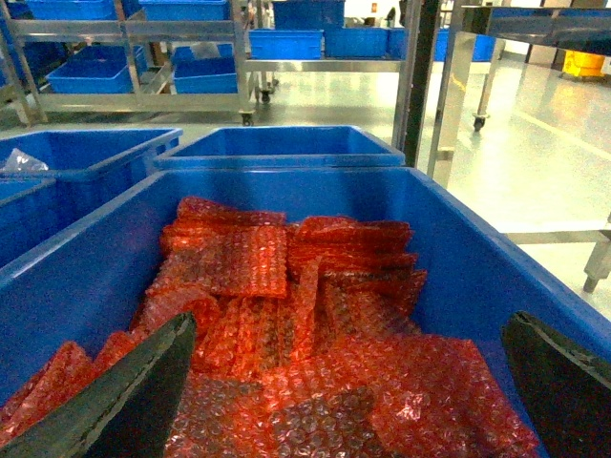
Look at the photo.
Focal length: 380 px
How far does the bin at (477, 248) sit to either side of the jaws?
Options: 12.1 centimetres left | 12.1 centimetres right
12.1 centimetres right
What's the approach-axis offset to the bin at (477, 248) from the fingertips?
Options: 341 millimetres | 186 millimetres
186 millimetres
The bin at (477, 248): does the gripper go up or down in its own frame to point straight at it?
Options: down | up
down
